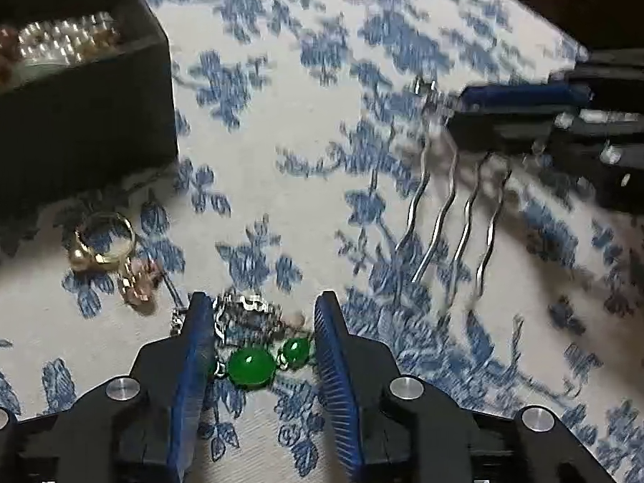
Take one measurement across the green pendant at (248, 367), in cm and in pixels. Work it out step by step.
Actual span ≈ 1.4 cm
Opposite edges: (227, 367), (276, 367)
Span in pixels = 276 − 227 = 49 px
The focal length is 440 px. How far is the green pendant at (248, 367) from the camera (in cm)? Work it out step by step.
Depth = focal length × actual span / span in pixels = 440 × 1.4 / 49 = 12.6 cm
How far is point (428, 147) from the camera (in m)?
0.19
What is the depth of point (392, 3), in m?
0.27
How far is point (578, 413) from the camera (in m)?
0.12
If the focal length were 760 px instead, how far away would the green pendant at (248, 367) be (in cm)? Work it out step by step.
Depth = focal length × actual span / span in pixels = 760 × 1.4 / 49 = 21.7 cm
